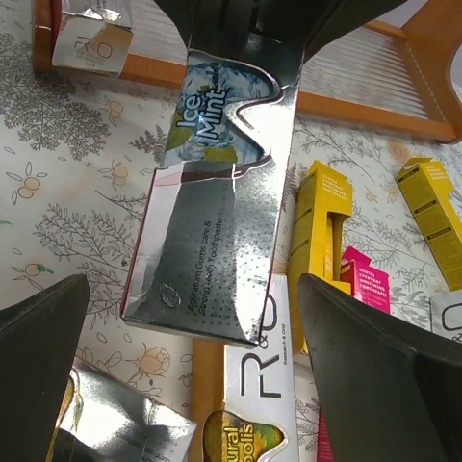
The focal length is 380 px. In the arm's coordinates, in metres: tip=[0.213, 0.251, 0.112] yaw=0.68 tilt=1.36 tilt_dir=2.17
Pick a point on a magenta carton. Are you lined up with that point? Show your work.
Magenta carton: at (369, 281)
Where the gripper would land if lowered straight down: (191, 283)
Gap right in the picture ≈ 0.168 m
Gap up in the picture ≈ 0.048 m
Picture right, in the arm's axes = (cos(yaw), sin(yaw)) = (cos(0.68), sin(0.68)) = (0.778, 0.629)
Picture up, in the arm's axes = (-sin(yaw), cos(yaw)) = (-0.629, 0.778)
Move = gap right × picture right + gap up × picture up = 0.168 × (0.778, 0.629) + 0.048 × (-0.629, 0.778) = (0.101, 0.143) m
Goal = tip + move = (0.213, 0.251) + (0.101, 0.143) = (0.314, 0.394) m
Distance to move = √(0.101² + 0.143²) = 0.175 m
Lined up (within 0.02 m)? 0.175 ≥ 0.02, so no
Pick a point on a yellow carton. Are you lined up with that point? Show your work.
Yellow carton: at (325, 192)
Where the gripper would land if lowered straight down: (191, 283)
Gap right in the picture ≈ 0.142 m
Gap up in the picture ≈ 0.120 m
Picture right, in the arm's axes = (cos(yaw), sin(yaw)) = (cos(0.68), sin(0.68)) = (0.778, 0.629)
Picture up, in the arm's axes = (-sin(yaw), cos(yaw)) = (-0.629, 0.778)
Move = gap right × picture right + gap up × picture up = 0.142 × (0.778, 0.629) + 0.120 × (-0.629, 0.778) = (0.035, 0.183) m
Goal = tip + move = (0.213, 0.251) + (0.035, 0.183) = (0.248, 0.434) m
Distance to move = √(0.035² + 0.183²) = 0.186 m
Lined up (within 0.02 m)? 0.186 ≥ 0.02, so no
